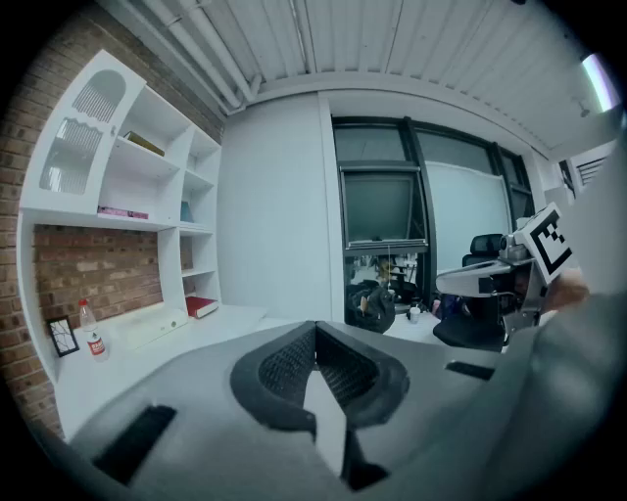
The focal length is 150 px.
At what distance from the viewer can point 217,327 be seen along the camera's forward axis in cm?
59.9

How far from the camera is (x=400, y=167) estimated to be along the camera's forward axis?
1293mm

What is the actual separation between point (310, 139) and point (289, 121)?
1.064 ft

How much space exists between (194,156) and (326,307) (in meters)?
1.60

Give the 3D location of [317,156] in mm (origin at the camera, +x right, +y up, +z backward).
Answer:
(36, 784, -1111)

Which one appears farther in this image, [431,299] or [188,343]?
[431,299]

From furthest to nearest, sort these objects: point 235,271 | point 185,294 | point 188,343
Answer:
point 235,271
point 185,294
point 188,343

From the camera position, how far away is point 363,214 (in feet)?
4.92

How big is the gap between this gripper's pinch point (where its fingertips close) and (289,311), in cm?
115.5

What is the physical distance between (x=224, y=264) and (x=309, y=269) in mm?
779

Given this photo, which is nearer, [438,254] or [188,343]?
[188,343]

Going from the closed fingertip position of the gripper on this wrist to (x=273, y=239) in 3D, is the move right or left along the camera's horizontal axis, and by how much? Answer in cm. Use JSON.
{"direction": "left", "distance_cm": 32.6}

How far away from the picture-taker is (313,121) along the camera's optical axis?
111.1 cm

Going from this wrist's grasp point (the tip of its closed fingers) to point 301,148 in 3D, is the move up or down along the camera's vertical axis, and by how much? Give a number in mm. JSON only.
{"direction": "up", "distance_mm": 932}

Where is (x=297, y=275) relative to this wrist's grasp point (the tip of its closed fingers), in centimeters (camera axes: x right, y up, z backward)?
(-13.5, -14.7, -102.9)

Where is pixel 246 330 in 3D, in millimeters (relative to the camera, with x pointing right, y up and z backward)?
(-310, -372, -600)

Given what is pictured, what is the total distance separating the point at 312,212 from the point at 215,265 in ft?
2.60

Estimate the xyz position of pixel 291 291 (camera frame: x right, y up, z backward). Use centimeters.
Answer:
(-17.7, -33.0, -114.6)

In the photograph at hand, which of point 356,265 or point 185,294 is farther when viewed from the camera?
point 356,265

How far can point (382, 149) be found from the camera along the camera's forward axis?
1448 millimetres

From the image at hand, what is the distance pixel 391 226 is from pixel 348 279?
2.458ft

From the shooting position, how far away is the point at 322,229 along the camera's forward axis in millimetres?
1115

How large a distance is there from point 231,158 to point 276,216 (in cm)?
82.2

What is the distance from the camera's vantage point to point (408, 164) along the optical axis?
1284mm

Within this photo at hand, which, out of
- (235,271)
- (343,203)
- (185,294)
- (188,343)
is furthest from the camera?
(343,203)

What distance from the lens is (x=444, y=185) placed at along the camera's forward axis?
139.2 centimetres

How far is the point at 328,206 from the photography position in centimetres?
110.5
